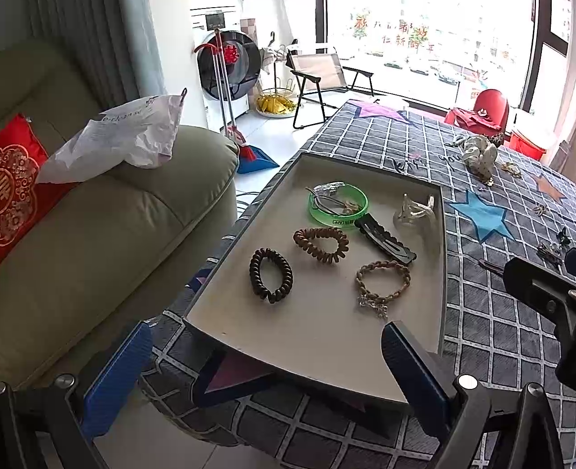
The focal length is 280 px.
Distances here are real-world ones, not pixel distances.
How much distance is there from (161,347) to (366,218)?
26.1 centimetres

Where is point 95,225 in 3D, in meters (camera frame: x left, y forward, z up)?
(0.391, 0.469, 0.021)

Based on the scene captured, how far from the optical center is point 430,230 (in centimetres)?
30.1

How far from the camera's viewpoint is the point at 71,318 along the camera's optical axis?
0.386 metres

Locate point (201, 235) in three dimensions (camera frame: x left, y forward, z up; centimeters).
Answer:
(19.2, 59.6, -0.2)

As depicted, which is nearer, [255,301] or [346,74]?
[255,301]

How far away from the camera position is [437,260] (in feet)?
0.909

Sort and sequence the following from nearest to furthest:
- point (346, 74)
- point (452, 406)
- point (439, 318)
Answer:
point (452, 406) → point (439, 318) → point (346, 74)

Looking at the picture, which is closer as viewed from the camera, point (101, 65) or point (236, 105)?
point (101, 65)

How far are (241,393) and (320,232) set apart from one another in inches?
7.16

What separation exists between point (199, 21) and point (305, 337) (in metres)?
1.725

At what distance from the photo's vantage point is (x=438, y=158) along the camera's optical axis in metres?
0.467

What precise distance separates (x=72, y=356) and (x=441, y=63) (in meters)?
2.585

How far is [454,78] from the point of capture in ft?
5.375

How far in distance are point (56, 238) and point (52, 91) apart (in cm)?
60.8

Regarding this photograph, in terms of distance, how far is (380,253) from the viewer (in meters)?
0.296

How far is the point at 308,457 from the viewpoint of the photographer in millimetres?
157

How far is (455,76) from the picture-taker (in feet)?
5.328

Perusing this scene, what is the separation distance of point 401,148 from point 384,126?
0.359ft

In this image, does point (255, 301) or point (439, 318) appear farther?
point (255, 301)

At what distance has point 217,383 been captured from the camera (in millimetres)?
199

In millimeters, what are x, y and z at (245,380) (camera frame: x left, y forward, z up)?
(33, 203, -119)

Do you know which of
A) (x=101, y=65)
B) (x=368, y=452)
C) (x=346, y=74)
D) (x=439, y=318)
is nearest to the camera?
(x=368, y=452)
